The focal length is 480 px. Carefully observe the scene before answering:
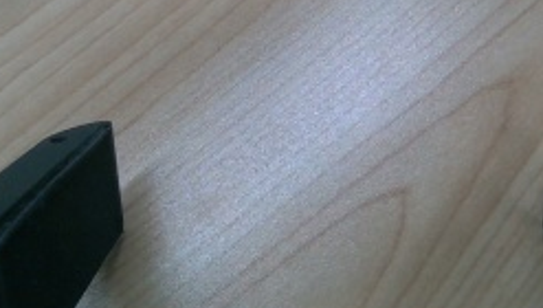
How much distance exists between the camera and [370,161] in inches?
4.24

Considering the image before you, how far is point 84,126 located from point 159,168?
0.03 m

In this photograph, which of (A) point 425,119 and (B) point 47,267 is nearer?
(B) point 47,267

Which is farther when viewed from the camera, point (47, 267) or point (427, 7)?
point (427, 7)

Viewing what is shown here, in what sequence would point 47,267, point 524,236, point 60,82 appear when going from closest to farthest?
1. point 47,267
2. point 524,236
3. point 60,82

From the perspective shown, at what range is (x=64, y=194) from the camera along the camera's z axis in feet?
0.24

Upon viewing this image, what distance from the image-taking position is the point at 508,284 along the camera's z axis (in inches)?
3.79

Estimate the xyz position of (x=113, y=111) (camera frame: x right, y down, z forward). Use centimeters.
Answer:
(-3.8, -1.0, 11.6)

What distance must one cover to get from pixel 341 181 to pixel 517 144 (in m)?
0.04

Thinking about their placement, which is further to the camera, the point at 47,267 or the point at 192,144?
the point at 192,144

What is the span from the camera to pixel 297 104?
11.4 cm

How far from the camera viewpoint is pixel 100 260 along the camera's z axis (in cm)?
8.6

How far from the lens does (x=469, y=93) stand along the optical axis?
0.11 meters

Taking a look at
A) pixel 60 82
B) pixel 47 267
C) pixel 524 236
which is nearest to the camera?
pixel 47 267

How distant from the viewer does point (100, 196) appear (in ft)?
0.27

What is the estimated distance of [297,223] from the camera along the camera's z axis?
0.10 m

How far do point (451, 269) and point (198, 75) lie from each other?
72 mm

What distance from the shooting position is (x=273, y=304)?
0.321 ft

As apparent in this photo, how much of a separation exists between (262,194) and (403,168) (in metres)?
0.03

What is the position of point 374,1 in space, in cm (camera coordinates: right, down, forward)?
(2.8, -4.1, 12.4)

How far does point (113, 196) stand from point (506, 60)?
97mm

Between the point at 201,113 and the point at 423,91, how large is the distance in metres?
0.05

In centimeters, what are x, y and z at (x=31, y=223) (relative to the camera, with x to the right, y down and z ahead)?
(-3.1, 0.9, 6.5)
